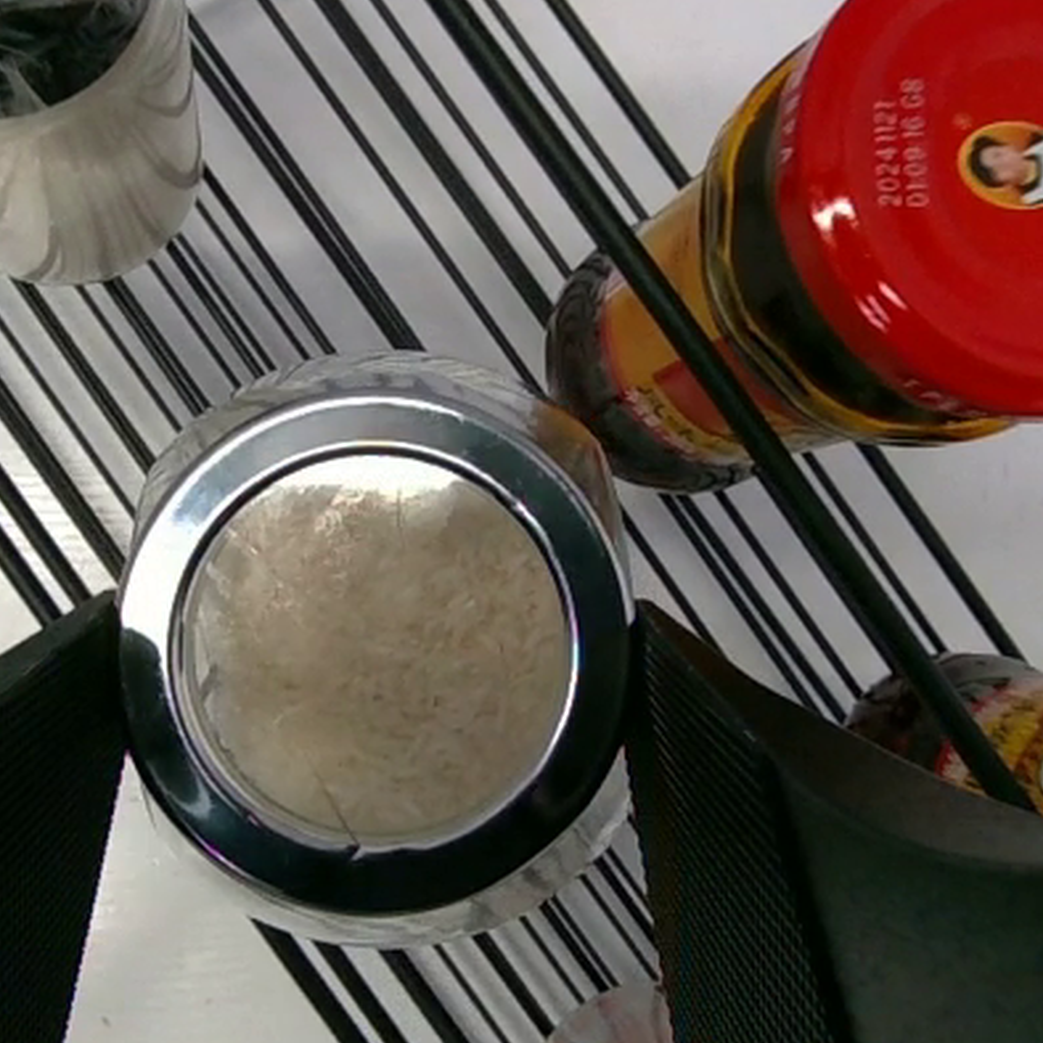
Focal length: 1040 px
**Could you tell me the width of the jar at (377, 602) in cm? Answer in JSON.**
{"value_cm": 6.2}

